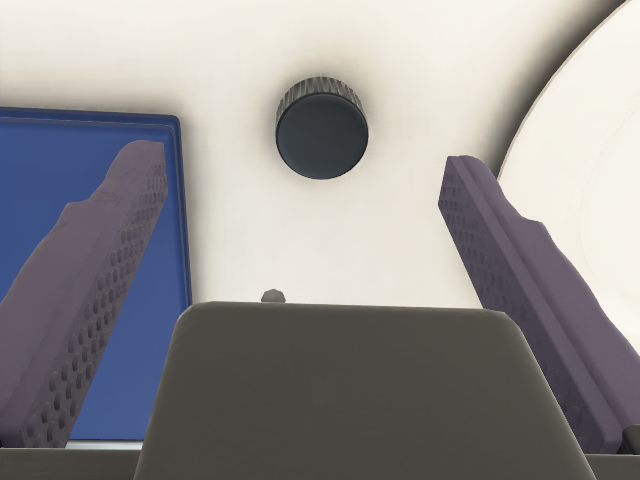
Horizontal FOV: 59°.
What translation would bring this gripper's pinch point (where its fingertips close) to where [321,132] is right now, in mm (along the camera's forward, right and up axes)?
(23, 5, 17)

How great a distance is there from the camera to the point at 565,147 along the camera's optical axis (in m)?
0.20

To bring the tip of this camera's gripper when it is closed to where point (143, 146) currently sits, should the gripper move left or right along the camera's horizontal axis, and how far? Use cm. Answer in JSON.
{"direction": "left", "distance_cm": 4.4}

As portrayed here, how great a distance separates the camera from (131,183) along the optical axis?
0.14 meters

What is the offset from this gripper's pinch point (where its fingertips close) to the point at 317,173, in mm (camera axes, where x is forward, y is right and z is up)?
(31, 3, 4)

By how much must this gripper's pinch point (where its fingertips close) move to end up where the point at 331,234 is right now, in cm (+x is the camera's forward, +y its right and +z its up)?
(6.6, 0.9, -1.7)

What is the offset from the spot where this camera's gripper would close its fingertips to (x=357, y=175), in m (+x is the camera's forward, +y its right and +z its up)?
(0.052, 0.019, 0.006)

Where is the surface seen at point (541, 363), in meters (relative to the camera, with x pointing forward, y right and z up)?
(0.100, 0.039, -0.022)

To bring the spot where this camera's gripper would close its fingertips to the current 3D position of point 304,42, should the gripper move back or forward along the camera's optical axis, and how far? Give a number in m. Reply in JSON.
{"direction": "forward", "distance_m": 0.025}

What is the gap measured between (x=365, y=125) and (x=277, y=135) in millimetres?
30

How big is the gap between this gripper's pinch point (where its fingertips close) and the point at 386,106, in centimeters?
5.5

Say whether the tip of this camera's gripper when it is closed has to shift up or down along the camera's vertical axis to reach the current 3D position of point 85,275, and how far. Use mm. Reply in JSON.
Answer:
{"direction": "down", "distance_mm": 26}

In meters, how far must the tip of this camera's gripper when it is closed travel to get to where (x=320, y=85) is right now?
0.04

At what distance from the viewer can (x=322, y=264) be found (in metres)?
0.24

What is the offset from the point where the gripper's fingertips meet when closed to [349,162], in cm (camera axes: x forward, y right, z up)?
(2.9, 1.4, 0.8)

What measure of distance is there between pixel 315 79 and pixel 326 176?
0.109ft

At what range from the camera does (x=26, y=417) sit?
0.256 feet

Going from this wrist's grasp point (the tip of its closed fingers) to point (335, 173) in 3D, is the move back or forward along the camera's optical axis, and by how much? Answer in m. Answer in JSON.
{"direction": "forward", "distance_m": 0.031}

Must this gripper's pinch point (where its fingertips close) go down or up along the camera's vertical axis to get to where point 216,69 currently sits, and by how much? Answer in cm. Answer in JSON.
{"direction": "up", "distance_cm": 4.0}

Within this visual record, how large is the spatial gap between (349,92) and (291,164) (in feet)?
0.10
